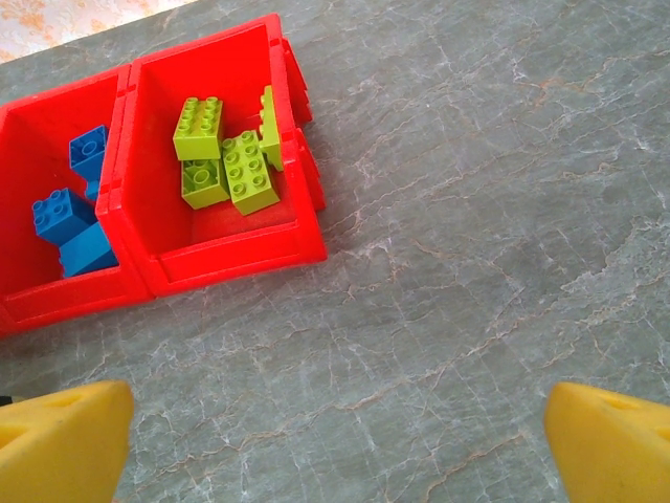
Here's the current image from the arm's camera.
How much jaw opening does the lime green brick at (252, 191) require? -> 3.1 cm.
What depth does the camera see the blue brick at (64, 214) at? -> 31.0 cm.
